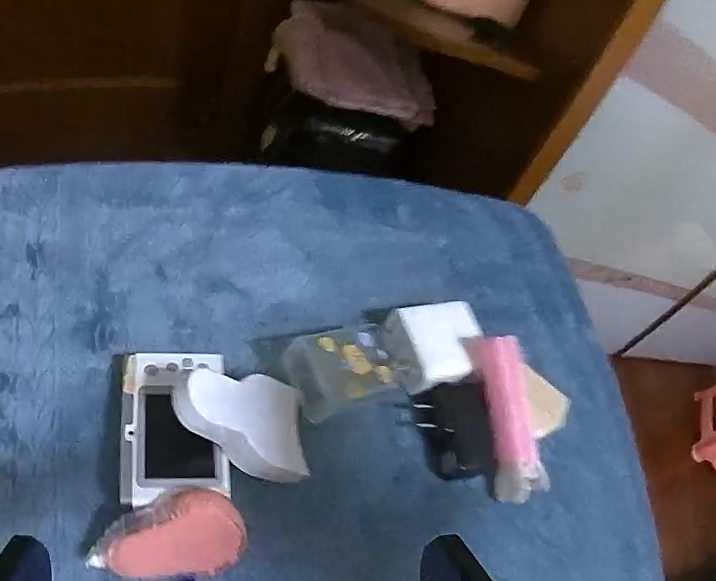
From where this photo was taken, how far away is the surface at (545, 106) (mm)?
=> 724 mm
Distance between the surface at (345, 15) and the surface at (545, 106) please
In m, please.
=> 0.537 m
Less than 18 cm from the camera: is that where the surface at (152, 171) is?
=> no
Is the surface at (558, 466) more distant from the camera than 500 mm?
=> no
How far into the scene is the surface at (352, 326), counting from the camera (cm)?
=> 35.2 cm
